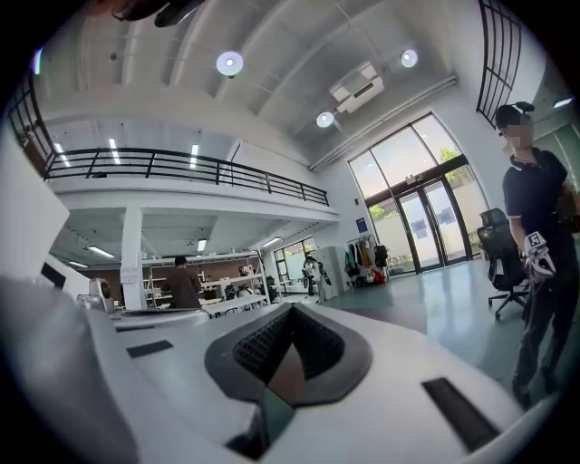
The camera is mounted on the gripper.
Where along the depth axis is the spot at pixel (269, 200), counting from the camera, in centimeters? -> 283.6
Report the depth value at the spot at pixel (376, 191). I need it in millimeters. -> 3869
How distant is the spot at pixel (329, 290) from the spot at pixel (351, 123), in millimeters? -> 5713
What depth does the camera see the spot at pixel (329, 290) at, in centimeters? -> 413.1
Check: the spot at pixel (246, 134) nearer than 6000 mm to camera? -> yep
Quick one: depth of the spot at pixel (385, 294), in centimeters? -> 265.6
